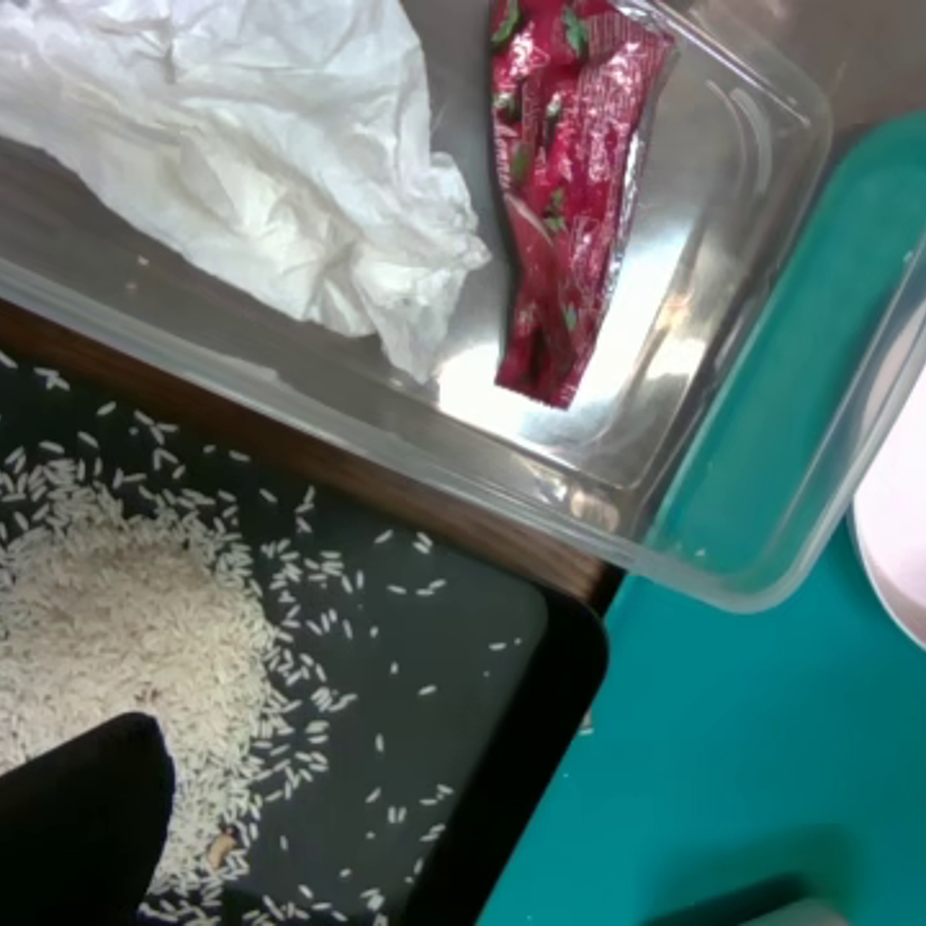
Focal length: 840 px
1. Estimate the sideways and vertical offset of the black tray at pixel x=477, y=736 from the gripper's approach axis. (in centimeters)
3.8 centimetres left, 16.4 centimetres down
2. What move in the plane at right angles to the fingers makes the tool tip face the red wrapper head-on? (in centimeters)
0.1 centimetres right, 7.1 centimetres up
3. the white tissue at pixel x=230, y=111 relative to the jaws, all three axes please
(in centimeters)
9.7 centimetres left, 5.9 centimetres up, 18.2 centimetres forward
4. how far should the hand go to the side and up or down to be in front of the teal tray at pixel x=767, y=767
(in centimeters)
8.4 centimetres right, 20.7 centimetres down
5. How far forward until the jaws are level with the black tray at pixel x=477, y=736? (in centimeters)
about 17.3 centimetres
